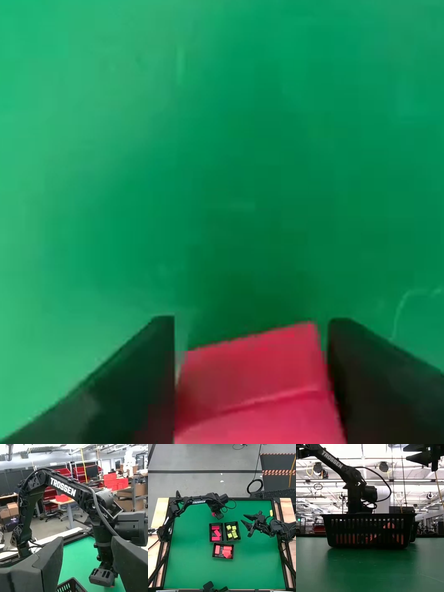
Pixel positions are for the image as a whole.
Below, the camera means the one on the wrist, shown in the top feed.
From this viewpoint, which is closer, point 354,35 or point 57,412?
point 57,412

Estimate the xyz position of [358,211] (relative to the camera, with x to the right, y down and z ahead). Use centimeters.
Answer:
(2.7, -0.2, 10.9)

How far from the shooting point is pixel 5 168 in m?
0.110

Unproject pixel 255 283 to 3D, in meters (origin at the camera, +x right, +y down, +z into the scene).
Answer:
(0.007, 0.013, 0.113)

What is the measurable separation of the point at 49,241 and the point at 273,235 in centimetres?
4.7

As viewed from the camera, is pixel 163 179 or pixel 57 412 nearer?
pixel 57 412

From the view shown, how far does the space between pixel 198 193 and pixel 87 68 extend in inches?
1.27

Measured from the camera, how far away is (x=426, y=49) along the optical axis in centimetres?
10.1

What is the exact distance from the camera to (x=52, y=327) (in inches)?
4.64

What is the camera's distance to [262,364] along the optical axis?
0.316ft

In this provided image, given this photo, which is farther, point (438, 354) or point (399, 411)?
point (438, 354)

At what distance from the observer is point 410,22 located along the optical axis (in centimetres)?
10.1

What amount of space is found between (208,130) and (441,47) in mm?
45

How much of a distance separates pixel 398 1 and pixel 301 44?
18 mm

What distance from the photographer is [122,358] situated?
8.4cm

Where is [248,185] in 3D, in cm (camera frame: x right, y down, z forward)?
(0.5, -0.7, 10.9)

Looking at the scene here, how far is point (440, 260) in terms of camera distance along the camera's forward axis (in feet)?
0.362

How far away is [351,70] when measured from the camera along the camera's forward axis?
0.337 ft

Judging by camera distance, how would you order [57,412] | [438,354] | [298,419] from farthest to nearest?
1. [438,354]
2. [298,419]
3. [57,412]

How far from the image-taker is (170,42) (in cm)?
10.3

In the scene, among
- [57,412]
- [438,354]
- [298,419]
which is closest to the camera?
[57,412]

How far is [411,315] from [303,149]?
4.2 centimetres

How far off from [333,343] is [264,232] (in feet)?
0.086
